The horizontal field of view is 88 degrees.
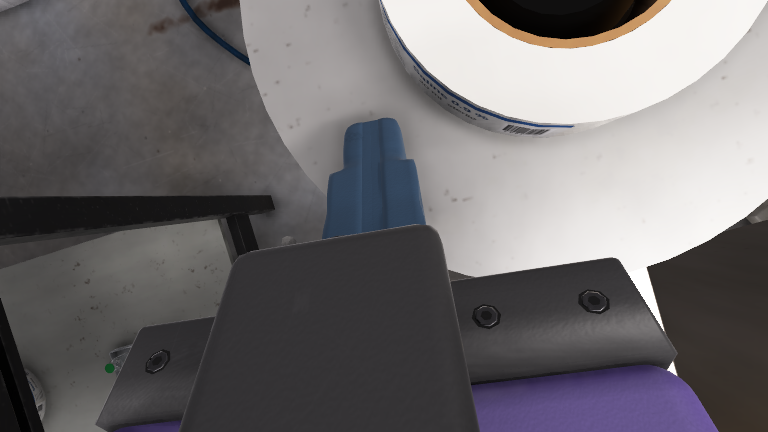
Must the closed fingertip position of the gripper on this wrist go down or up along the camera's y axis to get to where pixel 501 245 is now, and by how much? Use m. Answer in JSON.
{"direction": "down", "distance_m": 0.038}

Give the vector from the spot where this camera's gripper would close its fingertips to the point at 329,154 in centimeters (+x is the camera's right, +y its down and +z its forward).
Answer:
(-2.1, -0.1, 1.3)

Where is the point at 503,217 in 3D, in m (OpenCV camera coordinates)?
(0.049, 0.001, 0.164)

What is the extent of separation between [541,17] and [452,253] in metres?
0.093

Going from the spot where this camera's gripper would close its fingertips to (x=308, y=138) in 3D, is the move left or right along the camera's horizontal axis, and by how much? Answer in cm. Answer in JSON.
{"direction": "left", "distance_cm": 3.0}

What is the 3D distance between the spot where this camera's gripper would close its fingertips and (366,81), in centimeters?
3.3

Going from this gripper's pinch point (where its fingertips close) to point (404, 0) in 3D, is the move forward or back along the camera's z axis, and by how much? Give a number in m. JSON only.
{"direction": "back", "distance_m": 0.024}

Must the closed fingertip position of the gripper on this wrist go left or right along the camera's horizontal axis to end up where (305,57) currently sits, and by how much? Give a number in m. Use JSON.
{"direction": "left", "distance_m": 0.031}

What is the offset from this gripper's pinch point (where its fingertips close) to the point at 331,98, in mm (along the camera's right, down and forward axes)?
(-20, -24, 12)

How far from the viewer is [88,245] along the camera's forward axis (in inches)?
36.42

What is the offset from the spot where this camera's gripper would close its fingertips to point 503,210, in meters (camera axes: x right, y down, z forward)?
(0.052, 0.023, 0.008)

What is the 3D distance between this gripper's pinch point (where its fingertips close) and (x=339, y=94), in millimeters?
33

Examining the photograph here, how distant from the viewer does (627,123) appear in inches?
6.21

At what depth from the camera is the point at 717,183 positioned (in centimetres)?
15.6

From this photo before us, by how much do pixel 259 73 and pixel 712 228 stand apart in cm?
19.5

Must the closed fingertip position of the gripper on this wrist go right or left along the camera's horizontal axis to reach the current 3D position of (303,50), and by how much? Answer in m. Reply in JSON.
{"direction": "left", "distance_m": 0.032}

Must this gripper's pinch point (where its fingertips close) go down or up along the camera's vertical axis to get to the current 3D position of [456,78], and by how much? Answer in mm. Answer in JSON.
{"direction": "up", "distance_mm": 20}

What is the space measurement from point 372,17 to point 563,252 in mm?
125

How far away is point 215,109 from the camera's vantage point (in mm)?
1133

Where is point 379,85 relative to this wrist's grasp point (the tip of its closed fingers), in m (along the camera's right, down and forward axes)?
(0.001, -0.029, 0.010)
